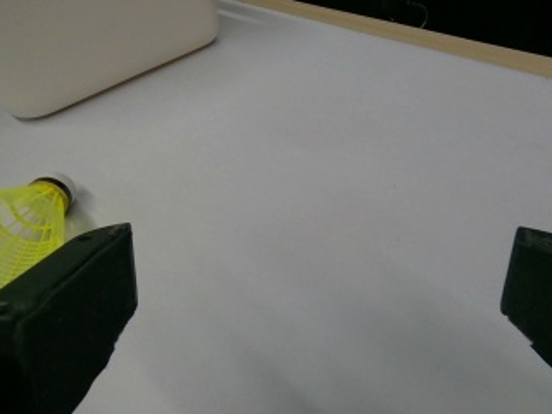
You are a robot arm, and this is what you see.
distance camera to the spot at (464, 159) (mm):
254
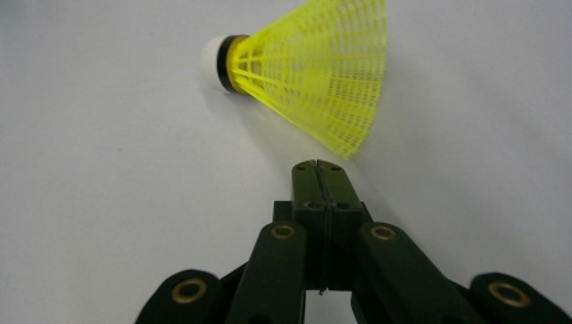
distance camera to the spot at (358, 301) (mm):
71
